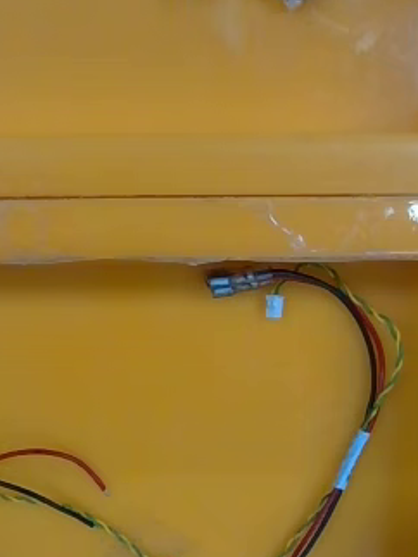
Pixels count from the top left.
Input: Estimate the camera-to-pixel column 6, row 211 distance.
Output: 0.171 m
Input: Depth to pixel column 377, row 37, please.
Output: 0.242 m
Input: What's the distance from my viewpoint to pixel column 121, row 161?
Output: 0.173 m
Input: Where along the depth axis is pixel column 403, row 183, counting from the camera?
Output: 0.181 m
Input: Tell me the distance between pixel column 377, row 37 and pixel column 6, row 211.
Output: 0.140 m
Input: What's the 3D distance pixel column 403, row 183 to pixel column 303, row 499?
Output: 0.131 m
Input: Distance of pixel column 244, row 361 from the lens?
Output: 0.248 m
